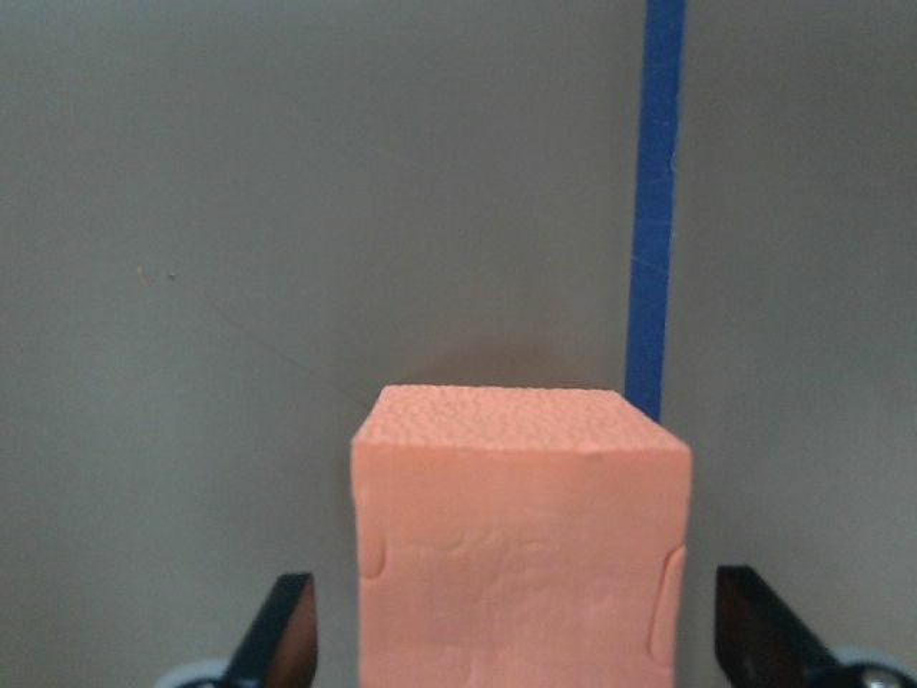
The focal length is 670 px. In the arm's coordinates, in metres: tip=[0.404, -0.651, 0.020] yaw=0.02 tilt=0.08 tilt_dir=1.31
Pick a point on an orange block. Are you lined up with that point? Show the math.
Orange block: at (523, 545)
Where the gripper would land: (511, 586)
Gap right in the image ≈ -0.001 m
Gap up in the image ≈ 0.023 m
Image right, in the arm's axes = (cos(yaw), sin(yaw)) = (cos(0.02), sin(0.02)) = (1.000, 0.020)
Image up, in the arm's axes = (-sin(yaw), cos(yaw)) = (-0.020, 1.000)
Move = gap right * image right + gap up * image up = -0.001 * (1.000, 0.020) + 0.023 * (-0.020, 1.000) = (-0.001, 0.023) m
Goal = tip + move = (0.404, -0.651) + (-0.001, 0.023) = (0.403, -0.628) m
Distance to move = sqrt((-0.001)^2 + 0.023^2) = 0.023 m
Lined up (within 0.02 m)? 0.023 >= 0.02, so no
